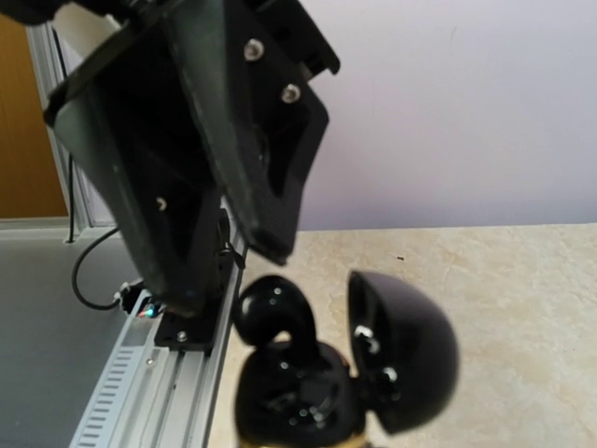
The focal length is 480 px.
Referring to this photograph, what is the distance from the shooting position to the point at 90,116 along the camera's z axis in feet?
0.45

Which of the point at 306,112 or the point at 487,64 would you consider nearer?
the point at 306,112

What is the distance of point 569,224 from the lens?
0.74 m

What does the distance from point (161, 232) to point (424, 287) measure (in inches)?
20.87

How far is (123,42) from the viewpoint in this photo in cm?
14.4

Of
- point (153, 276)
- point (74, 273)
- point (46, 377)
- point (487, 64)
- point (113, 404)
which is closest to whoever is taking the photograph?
point (153, 276)

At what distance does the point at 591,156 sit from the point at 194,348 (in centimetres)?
71.0

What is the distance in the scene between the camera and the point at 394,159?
0.75 metres

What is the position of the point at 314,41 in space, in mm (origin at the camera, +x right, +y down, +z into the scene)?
(8, -70, 176)

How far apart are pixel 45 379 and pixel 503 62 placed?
75.3 centimetres

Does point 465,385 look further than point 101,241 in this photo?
No

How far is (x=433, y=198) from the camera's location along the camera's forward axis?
779 millimetres

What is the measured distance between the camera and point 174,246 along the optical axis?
130mm

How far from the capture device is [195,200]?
0.16m

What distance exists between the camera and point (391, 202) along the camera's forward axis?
30.85 inches

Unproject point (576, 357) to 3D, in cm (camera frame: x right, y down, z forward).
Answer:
(31.5, 14.8, 47.6)

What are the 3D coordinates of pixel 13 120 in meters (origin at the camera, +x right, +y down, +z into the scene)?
(-0.829, -0.305, 1.269)

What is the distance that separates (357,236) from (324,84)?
0.779 feet

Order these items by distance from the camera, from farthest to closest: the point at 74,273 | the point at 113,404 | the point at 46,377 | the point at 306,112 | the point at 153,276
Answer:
the point at 74,273
the point at 46,377
the point at 113,404
the point at 306,112
the point at 153,276

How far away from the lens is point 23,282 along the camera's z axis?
2.143 ft

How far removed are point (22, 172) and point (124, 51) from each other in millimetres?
1449

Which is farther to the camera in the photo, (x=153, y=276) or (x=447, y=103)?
(x=447, y=103)

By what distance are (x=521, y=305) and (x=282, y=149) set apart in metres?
0.52
